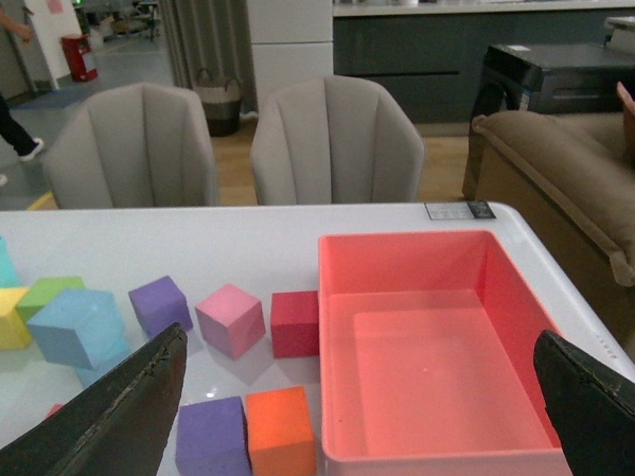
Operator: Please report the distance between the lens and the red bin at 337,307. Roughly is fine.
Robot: 619 millimeters
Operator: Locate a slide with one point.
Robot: I can't find the slide in this picture.
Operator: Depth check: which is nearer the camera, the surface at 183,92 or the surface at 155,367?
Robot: the surface at 155,367
